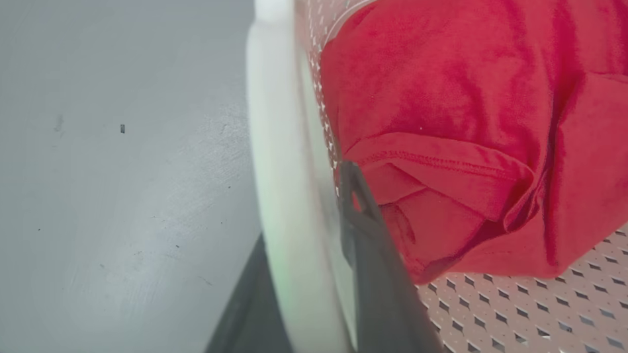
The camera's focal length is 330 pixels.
| the red garment at pixel (507,87) range from camera (millimeters) | 216 |
| measured depth of the spot at pixel (425,153) (millimeters) | 220 |
| measured distance the spot at pixel (558,77) to the red garment at pixel (507,87) (millimeters) | 38 |
| the spot at pixel (564,175) depth estimate (millimeters) | 217 |
| depth of the spot at pixel (529,211) (millimeters) | 231 |
| the spot at pixel (558,77) distance to camera (millimeters) | 211 |
| the spot at pixel (488,100) z distance from camera (millimeters) | 217 |
| depth reading for the spot at pixel (593,201) (millimeters) | 220 |
